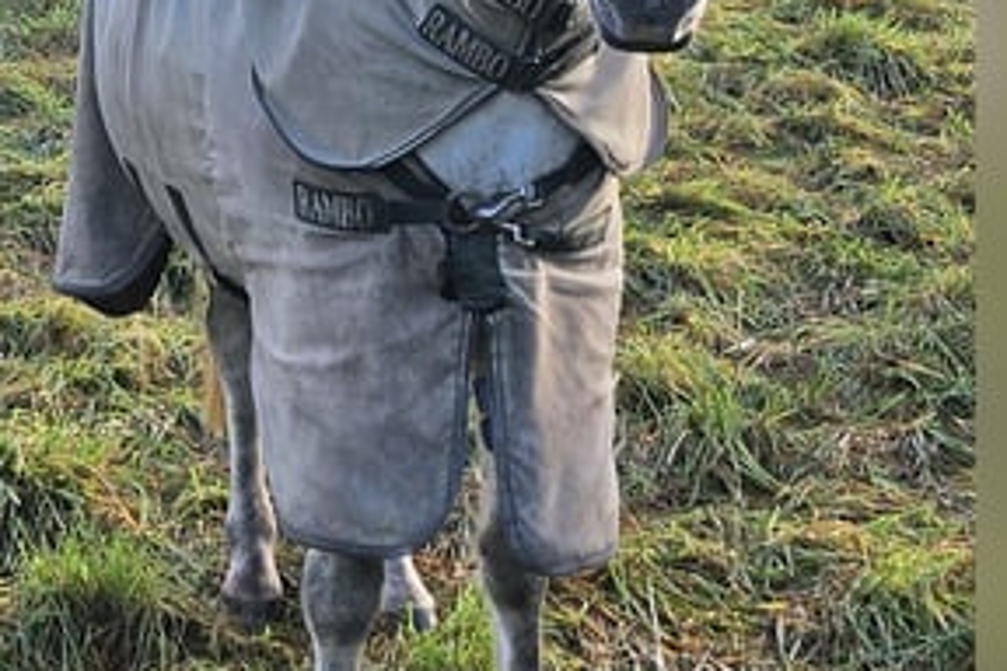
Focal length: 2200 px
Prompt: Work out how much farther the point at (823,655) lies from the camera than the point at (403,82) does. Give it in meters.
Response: roughly 0.59 m

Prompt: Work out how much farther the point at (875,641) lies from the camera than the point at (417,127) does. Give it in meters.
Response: roughly 0.58 m

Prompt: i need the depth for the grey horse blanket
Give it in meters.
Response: roughly 2.15 m

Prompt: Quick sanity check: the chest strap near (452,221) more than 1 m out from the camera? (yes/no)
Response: yes

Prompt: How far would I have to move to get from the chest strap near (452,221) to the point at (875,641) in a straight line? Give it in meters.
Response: roughly 0.92 m

